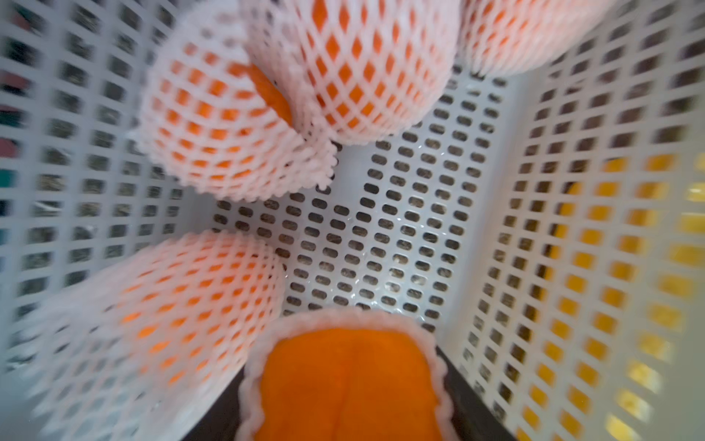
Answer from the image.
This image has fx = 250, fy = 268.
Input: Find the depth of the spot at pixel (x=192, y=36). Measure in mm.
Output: 85 mm
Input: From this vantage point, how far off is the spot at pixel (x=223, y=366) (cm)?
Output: 11.2 cm
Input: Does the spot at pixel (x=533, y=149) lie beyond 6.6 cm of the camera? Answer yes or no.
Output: yes
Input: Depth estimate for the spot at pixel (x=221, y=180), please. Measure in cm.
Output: 11.0 cm
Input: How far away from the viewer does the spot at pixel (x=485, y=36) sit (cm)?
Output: 12.8 cm
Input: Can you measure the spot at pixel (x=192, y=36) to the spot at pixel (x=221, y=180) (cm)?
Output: 5.0 cm
